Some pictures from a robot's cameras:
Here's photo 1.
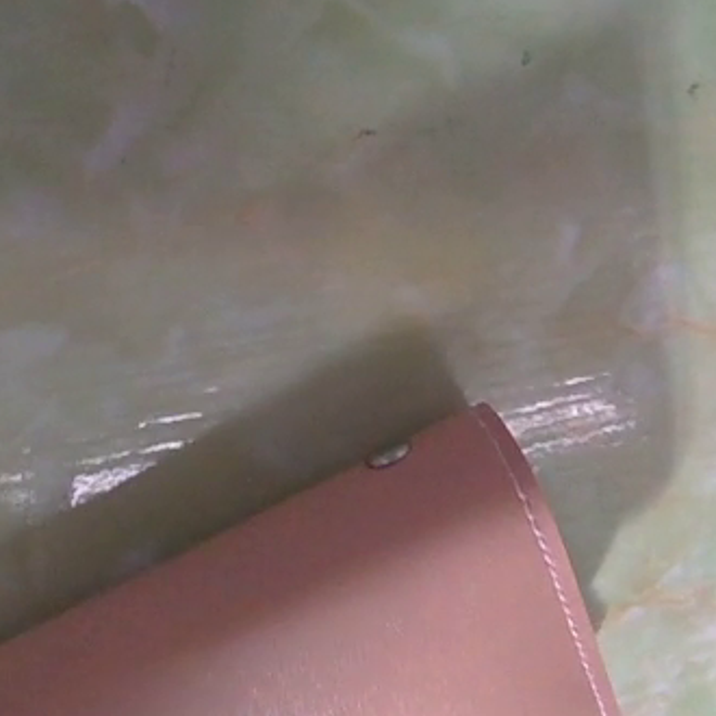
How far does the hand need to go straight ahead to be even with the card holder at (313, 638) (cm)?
approximately 0.6 centimeters
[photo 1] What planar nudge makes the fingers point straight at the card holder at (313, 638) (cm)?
left 1.0 centimeters, then down 2.1 centimeters
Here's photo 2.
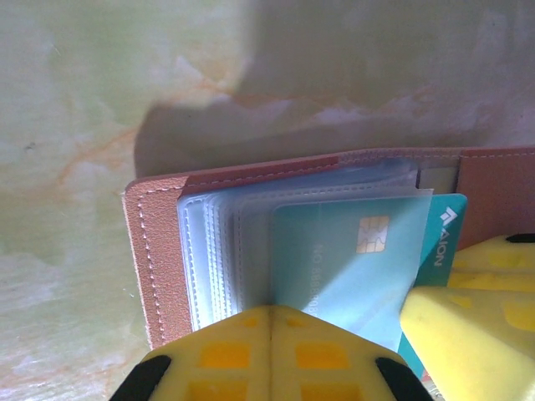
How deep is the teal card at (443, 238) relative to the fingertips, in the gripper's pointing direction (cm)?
approximately 0.8 centimeters
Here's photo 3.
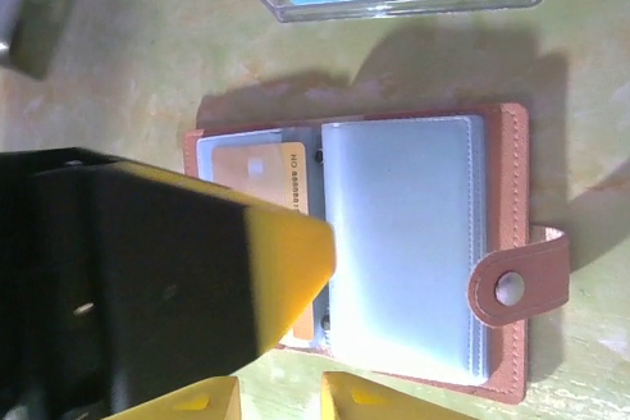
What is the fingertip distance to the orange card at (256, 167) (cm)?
approximately 13.8 centimeters
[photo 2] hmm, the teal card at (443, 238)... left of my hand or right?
right
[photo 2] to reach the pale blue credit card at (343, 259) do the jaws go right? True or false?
true
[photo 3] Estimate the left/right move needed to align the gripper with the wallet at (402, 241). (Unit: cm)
right 4.6 centimeters
